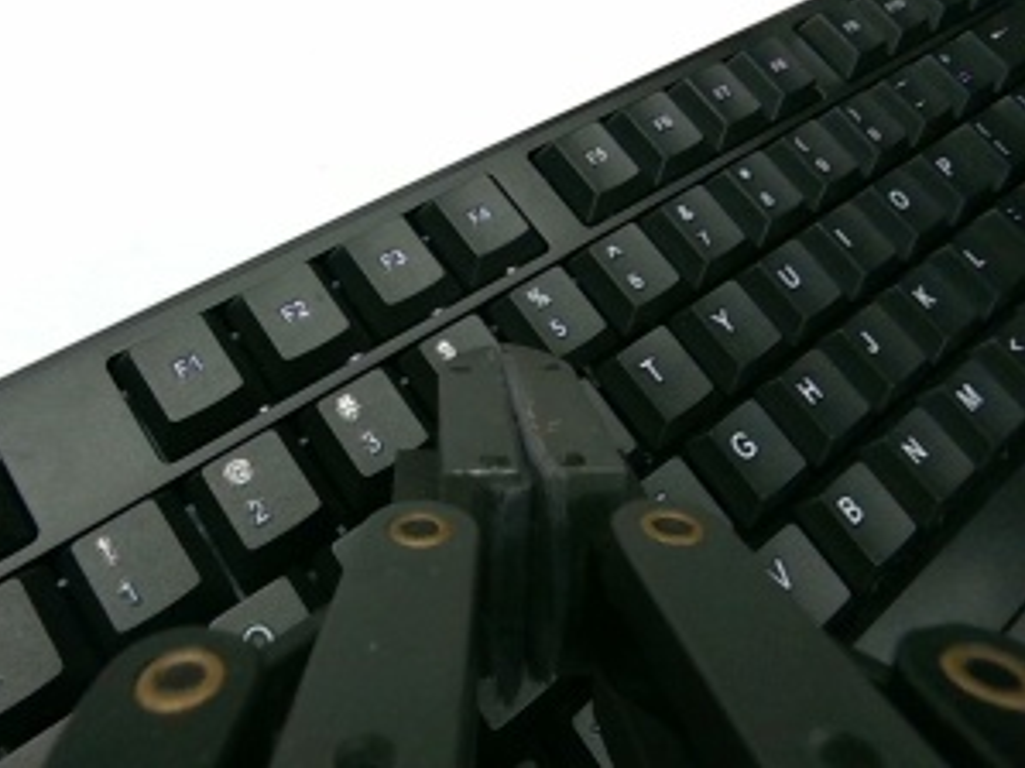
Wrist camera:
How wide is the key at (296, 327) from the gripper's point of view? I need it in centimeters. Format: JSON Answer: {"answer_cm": 1.5}
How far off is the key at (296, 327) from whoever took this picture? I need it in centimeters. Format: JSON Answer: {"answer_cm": 11.7}
